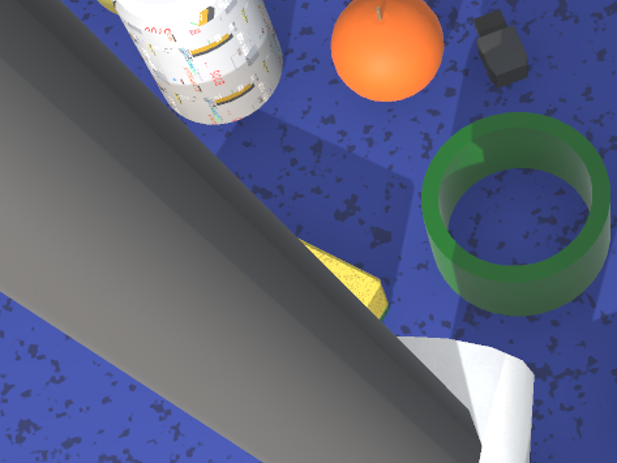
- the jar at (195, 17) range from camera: 76.2 cm.
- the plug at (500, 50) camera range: 82.8 cm.
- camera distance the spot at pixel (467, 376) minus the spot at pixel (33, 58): 26.6 cm.
